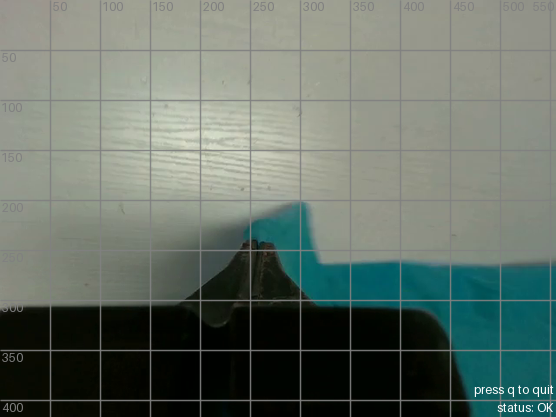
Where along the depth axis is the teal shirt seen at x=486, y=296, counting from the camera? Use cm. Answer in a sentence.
The estimated depth of the teal shirt seen at x=486, y=296 from the camera is 26.7 cm.
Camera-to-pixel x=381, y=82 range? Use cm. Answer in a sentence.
Pixel x=381, y=82 lies at roughly 26.0 cm from the camera.
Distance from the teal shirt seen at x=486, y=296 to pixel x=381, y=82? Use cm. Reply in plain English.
Straight-line distance, pixel x=381, y=82 to the teal shirt seen at x=486, y=296: 18.7 cm.
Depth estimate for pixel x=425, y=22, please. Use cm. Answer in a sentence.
The distance from the camera to pixel x=425, y=22 is 26.7 cm.
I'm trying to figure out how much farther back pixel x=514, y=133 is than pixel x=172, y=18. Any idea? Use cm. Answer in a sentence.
Pixel x=514, y=133 is farther from the camera than pixel x=172, y=18 by 7.4 cm.
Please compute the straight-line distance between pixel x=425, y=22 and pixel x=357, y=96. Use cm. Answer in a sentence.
The distance of pixel x=425, y=22 from pixel x=357, y=96 is about 8.6 cm.
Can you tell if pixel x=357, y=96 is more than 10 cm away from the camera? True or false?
True.
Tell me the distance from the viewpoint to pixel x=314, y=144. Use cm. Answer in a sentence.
Seen from the camera, pixel x=314, y=144 lies at a depth of 24.9 cm.
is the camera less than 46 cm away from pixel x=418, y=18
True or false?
True.
